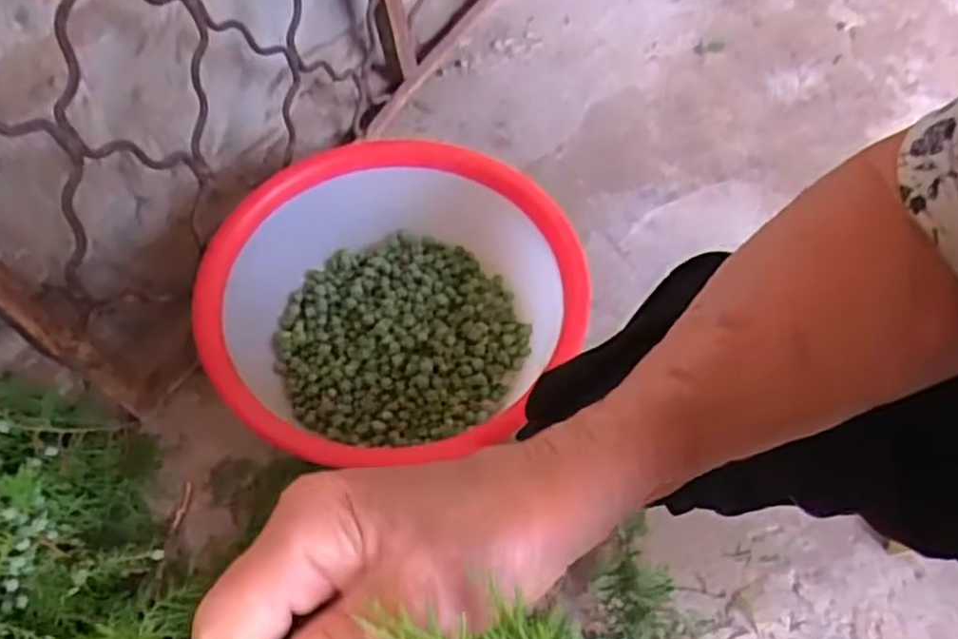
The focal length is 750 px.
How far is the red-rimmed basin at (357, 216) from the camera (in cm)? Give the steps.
Edge pixels: (192, 303), (590, 303)
True span ≈ 40.2 cm
Apparent span = 590 − 192 = 398 px
Distance = focal length × true span ÷ apparent span = 750 × 40.2 ÷ 398 = 75.8 cm
